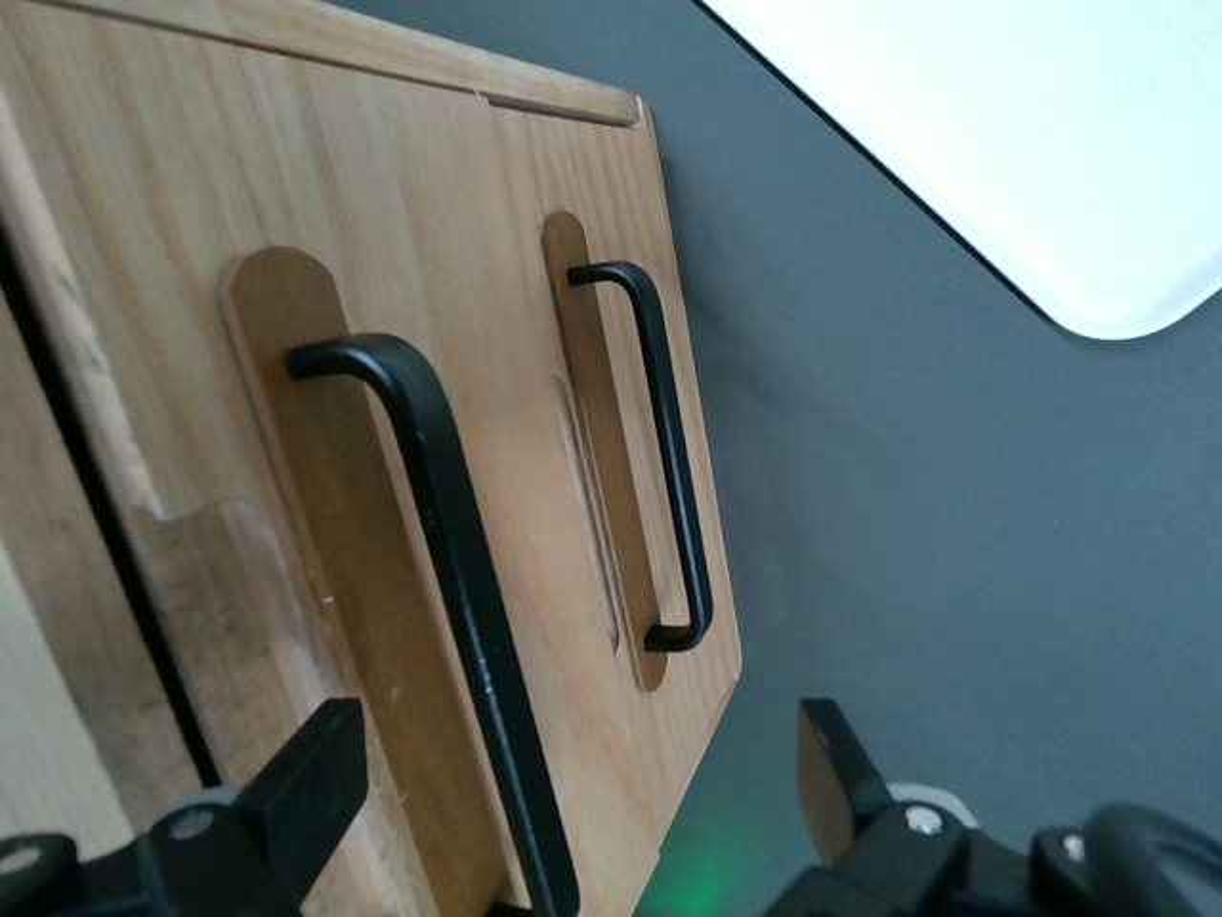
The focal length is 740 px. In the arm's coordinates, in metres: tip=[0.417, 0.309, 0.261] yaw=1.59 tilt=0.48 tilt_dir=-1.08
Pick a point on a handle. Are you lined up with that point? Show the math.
Handle: pixel (384, 362)
Spot straight below the gripper: (821, 396)
Offset right in the picture: about -0.041 m
Offset up in the picture: about 0.072 m
Picture right, in the arm's axes = (cos(yaw), sin(yaw)) = (cos(1.59), sin(1.59)) = (-0.019, 1.000)
Picture up, in the arm's axes = (-sin(yaw), cos(yaw)) = (-1.000, -0.019)
Move = offset right * picture right + offset up * picture up = -0.041 * (-0.019, 1.000) + 0.072 * (-1.000, -0.019) = (-0.071, -0.042) m
Target = tip + move = (0.417, 0.309) + (-0.071, -0.042) = (0.346, 0.267) m
Distance to move = sqrt((-0.071)^2 + (-0.042)^2) = 0.082 m
Lined up (within 0.02 m)? 0.082 >= 0.02, so no
